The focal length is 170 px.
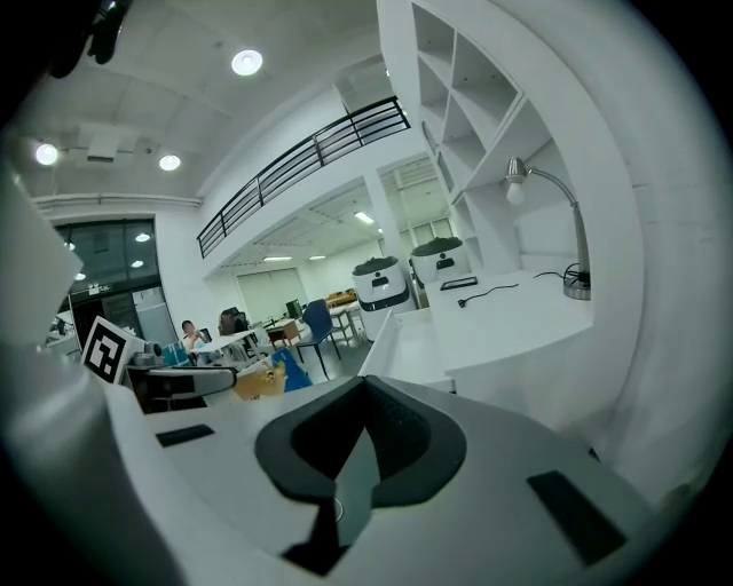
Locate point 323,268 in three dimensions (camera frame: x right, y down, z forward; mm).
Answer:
(-1405, -730, 5558)

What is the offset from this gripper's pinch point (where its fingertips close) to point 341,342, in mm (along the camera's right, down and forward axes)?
(-398, 806, 2665)

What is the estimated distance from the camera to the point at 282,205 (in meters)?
2.712

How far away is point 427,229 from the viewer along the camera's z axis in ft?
16.709

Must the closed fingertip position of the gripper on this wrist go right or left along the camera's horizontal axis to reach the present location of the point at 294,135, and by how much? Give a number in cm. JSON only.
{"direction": "left", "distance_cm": 138.1}

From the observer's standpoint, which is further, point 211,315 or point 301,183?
point 211,315

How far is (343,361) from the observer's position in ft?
6.890

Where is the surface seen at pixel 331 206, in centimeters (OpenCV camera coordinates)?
(-73.2, -176.5, 339.5)

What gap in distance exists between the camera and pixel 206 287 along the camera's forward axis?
4014 millimetres

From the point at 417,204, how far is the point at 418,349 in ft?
15.012

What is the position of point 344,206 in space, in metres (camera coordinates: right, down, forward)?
(-0.493, -1.862, 3.603)

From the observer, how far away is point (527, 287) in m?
0.518

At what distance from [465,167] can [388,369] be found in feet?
3.534

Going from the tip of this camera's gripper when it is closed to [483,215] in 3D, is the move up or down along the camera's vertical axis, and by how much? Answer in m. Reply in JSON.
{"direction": "up", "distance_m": 0.457}

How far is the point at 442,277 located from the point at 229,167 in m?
5.274

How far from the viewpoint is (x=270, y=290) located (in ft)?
17.882

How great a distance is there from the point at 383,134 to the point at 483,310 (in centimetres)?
303.0

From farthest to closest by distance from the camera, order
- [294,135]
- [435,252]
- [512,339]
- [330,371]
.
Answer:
[294,135]
[330,371]
[435,252]
[512,339]

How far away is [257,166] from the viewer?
113.75 inches

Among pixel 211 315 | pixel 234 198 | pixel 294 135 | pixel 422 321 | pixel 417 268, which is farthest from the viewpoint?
pixel 211 315

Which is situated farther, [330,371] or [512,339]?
[330,371]

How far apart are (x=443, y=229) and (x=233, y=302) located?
7045mm

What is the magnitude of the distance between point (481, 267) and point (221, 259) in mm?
5021

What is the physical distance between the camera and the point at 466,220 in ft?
3.377

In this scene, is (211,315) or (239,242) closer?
(239,242)

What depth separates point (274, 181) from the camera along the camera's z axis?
2.817 meters

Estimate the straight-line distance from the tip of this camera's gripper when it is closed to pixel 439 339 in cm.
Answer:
40.1
